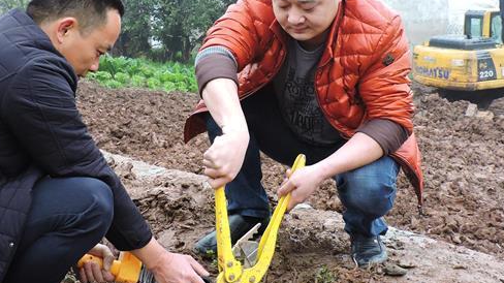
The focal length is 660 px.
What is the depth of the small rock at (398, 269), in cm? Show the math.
Endpoints: (381, 265), (408, 271)
Actual size ≈ 11.6 cm
Apparent size = √((408 - 381)² + (271 - 265)²) = 28 px
Depth = focal length × actual size / apparent size = 660 × 11.6 / 28 = 273.4 cm
